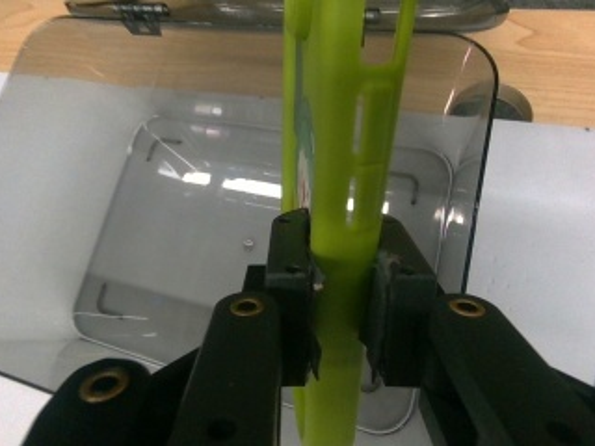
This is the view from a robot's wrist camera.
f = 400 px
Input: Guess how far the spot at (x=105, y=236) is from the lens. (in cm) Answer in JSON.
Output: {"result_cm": 28.0}
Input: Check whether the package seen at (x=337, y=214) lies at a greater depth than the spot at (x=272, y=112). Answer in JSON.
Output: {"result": false}
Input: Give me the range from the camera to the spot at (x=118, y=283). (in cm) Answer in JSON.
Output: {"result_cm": 26.8}
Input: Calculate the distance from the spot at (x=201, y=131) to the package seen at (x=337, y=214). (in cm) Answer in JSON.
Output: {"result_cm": 22.7}
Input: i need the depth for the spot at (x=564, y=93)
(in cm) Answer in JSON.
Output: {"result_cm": 25.6}
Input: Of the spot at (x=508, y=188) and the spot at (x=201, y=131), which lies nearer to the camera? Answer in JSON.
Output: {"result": "spot at (x=508, y=188)"}
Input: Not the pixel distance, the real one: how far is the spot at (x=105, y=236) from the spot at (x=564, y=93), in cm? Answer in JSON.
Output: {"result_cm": 31.8}
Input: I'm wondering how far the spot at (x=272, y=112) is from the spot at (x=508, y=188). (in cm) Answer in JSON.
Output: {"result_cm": 15.4}
